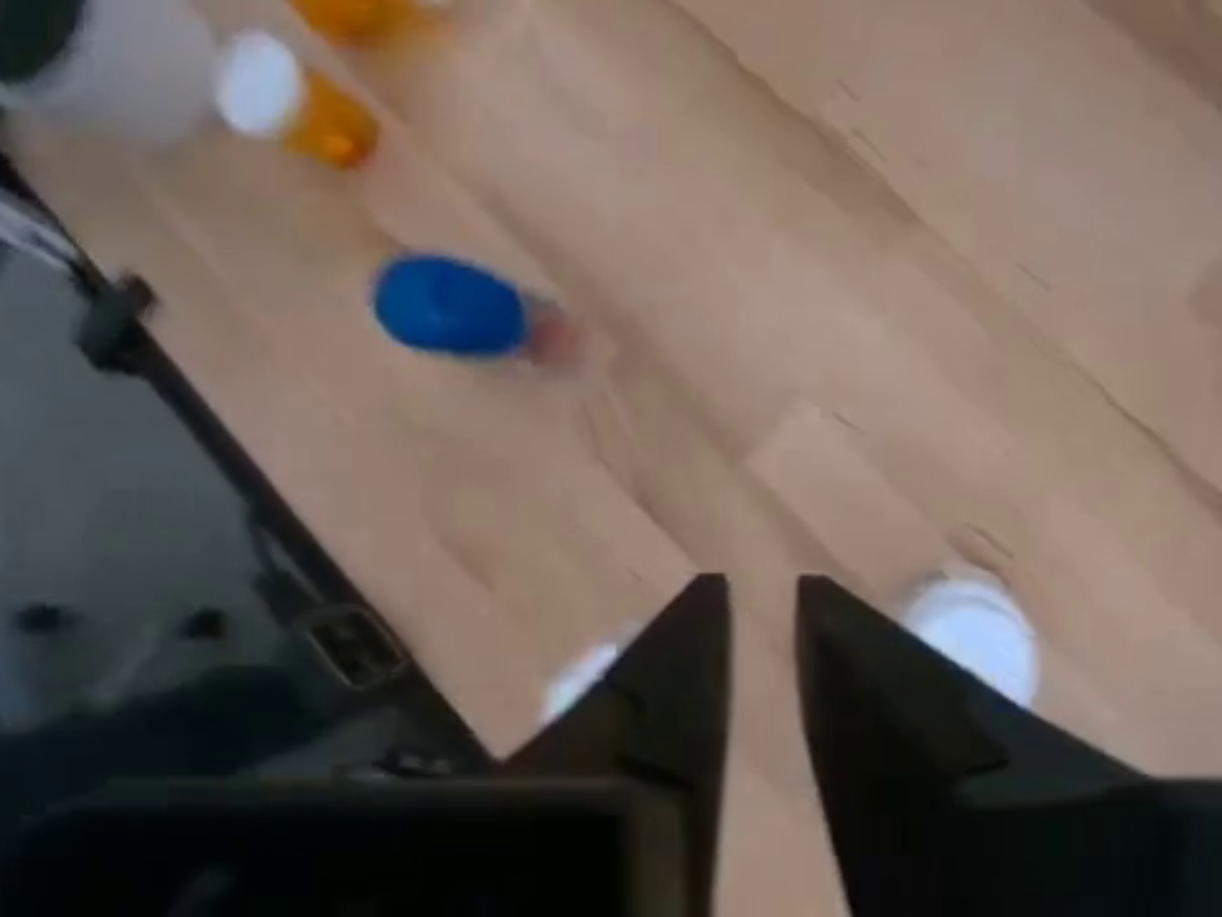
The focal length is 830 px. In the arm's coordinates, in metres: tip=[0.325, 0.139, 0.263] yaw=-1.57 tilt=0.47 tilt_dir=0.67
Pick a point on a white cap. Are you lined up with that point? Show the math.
White cap: at (973, 632)
Spot straight below the gripper: (895, 506)
Offset right in the image ≈ 0.031 m
Offset up in the image ≈ -0.037 m
Image right, in the arm's axes = (cos(yaw), sin(yaw)) = (cos(-1.57), sin(-1.57)) = (0.001, -1.000)
Image up, in the arm's axes = (-sin(yaw), cos(yaw)) = (1.000, 0.001)
Move = offset right · image right + offset up · image up = 0.031 · (0.001, -1.000) + (-0.037) · (1.000, 0.001) = (-0.037, -0.031) m
Goal = tip + move = (0.325, 0.139) + (-0.037, -0.031) = (0.288, 0.108) m
Distance to move = √((-0.037)² + (-0.031)²) = 0.048 m
Lined up (within 0.02 m)? 0.048 ≥ 0.02, so no
